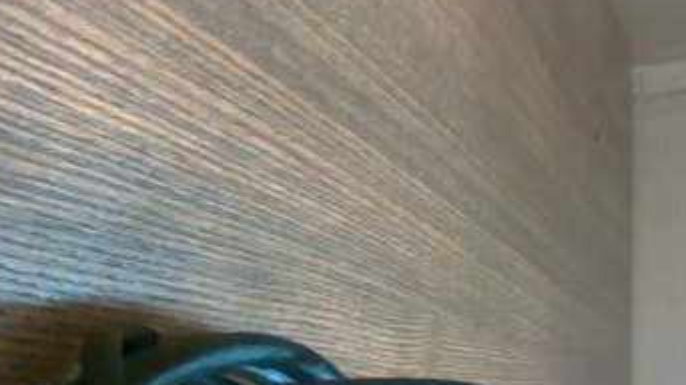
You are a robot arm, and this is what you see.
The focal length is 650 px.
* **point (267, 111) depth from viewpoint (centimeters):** 15.8
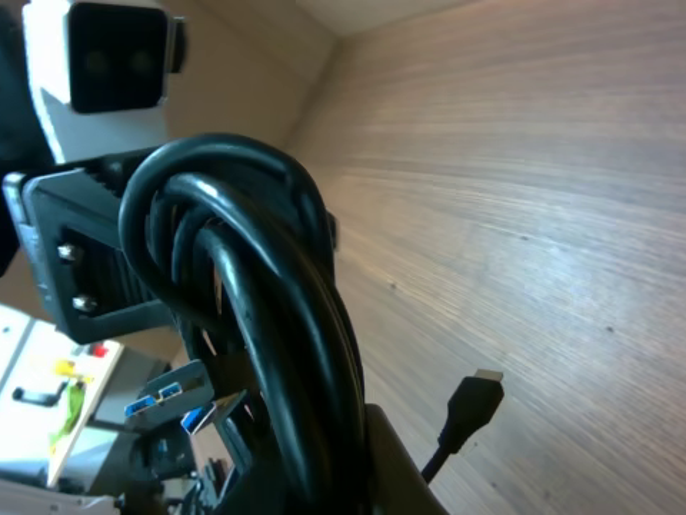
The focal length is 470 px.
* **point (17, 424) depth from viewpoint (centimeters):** 229.1
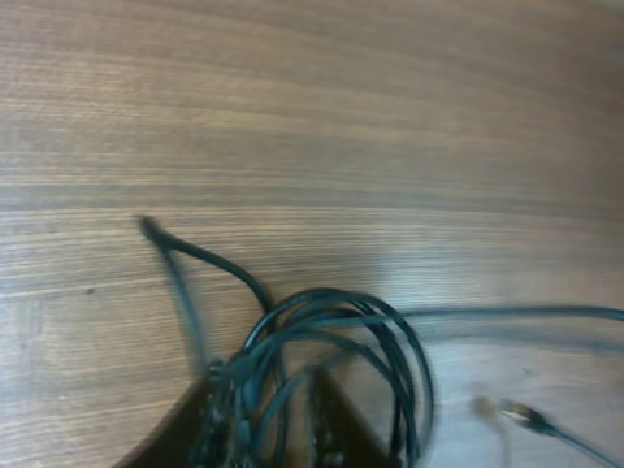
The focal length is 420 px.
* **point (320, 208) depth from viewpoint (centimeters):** 29.6
